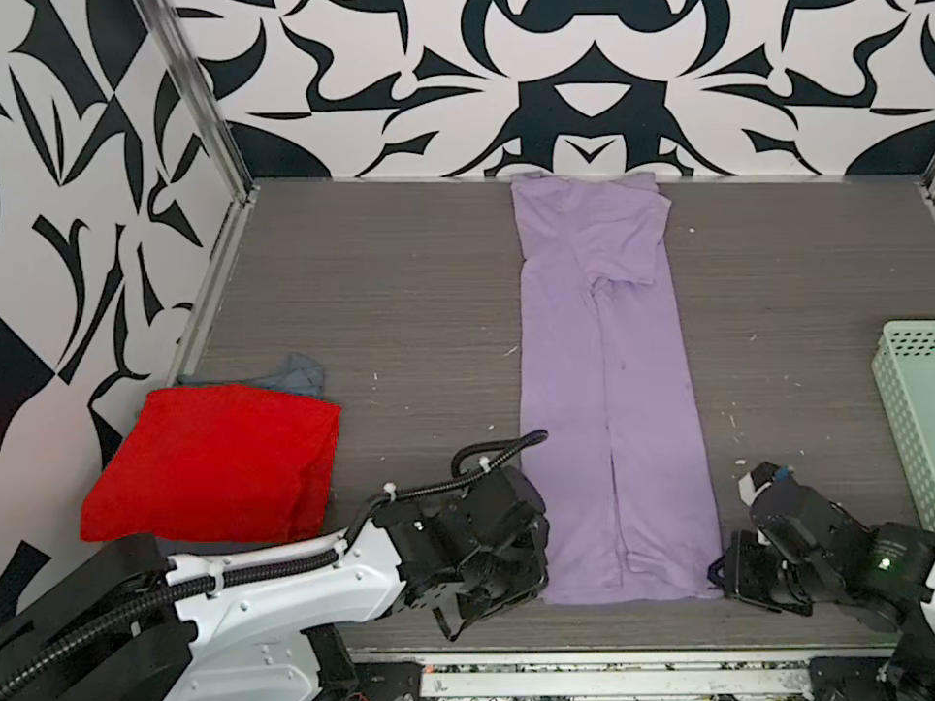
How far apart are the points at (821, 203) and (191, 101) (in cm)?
102.6
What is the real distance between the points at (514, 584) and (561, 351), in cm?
34.6
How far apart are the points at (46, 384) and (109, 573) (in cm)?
47.2
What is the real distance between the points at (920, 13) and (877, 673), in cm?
85.2
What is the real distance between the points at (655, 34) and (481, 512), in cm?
72.5
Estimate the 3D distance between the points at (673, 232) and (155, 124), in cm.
78.0
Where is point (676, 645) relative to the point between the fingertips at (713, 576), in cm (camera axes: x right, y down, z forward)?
-4.8, 5.7, -4.0
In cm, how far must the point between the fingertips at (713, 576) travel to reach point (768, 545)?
10.6
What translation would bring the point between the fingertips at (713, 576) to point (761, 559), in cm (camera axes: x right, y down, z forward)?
2.9, -5.8, -9.4
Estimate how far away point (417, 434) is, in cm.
95.0
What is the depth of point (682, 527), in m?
0.87
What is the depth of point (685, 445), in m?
0.94
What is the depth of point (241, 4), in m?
1.02
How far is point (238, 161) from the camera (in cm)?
123.3
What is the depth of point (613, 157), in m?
1.25
